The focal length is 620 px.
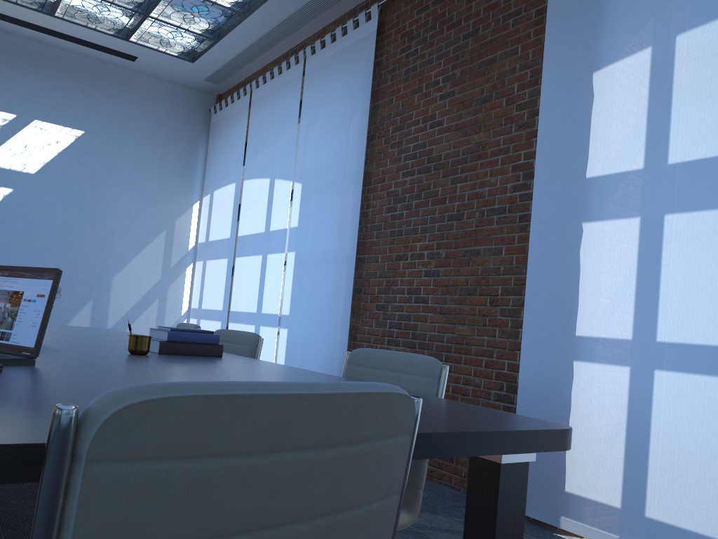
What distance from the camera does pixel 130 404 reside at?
607 millimetres

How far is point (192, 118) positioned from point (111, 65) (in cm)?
115

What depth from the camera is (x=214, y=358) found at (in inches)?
105

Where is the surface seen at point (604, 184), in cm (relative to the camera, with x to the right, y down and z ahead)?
(131, -59, 333)

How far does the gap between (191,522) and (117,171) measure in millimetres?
7878

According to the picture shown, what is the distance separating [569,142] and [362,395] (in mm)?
3142

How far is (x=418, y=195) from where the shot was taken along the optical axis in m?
4.73

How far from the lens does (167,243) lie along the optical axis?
321 inches

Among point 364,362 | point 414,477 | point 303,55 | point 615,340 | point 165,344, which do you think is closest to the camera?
point 414,477

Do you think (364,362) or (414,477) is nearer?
(414,477)

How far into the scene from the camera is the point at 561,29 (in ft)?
12.1

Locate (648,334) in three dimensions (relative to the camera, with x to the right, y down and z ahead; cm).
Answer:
(142, 20, 304)

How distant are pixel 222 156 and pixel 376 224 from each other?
3539 millimetres

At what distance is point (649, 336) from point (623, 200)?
0.72 metres

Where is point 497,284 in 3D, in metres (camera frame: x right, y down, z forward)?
(0.89, -0.06, 3.98)

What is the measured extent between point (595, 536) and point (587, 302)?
1.20 metres

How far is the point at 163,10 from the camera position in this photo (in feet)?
20.6

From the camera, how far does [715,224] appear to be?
9.29 ft

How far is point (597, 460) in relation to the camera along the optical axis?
10.5 ft

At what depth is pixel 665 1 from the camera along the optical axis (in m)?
3.15

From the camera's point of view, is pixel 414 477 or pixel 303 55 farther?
pixel 303 55

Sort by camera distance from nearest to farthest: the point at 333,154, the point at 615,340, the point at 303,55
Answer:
the point at 615,340 → the point at 333,154 → the point at 303,55
